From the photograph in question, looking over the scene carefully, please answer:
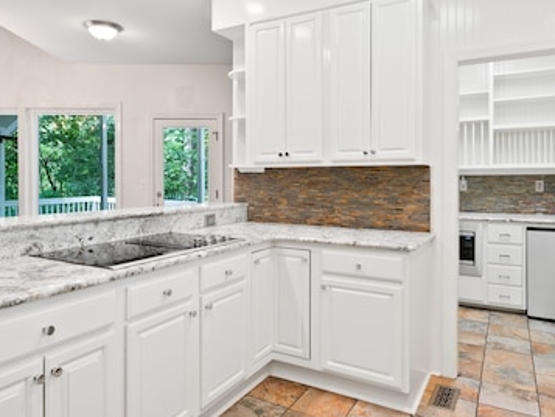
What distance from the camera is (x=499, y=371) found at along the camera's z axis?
3.01m

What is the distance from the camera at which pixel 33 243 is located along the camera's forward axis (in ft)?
6.65

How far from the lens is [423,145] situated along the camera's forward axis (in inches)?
105

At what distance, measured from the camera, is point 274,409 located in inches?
99.0

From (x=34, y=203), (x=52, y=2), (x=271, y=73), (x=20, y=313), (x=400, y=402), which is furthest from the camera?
(x=34, y=203)

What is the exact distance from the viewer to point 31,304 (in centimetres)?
142

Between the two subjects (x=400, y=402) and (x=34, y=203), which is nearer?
(x=400, y=402)

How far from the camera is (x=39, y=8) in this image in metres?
3.82

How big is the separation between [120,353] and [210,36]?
3.50m

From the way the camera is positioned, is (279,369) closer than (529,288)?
Yes

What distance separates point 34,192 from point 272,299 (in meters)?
4.28

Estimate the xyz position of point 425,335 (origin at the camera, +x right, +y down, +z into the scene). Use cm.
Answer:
(92, 78, 283)

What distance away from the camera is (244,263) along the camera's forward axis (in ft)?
8.29

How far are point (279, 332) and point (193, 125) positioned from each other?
11.1 ft

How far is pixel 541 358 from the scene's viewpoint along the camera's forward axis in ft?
10.5

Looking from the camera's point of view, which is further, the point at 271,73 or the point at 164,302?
the point at 271,73

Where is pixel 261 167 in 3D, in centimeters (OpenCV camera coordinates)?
(-12, -32, 329)

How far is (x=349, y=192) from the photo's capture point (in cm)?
322

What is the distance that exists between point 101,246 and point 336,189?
5.63ft

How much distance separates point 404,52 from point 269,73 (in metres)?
0.95

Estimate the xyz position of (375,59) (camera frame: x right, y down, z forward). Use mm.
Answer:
(614, -944, 2714)

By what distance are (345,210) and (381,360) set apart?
1102 millimetres

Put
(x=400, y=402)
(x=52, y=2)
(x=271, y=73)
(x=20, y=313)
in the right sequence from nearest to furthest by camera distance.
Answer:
(x=20, y=313), (x=400, y=402), (x=271, y=73), (x=52, y=2)
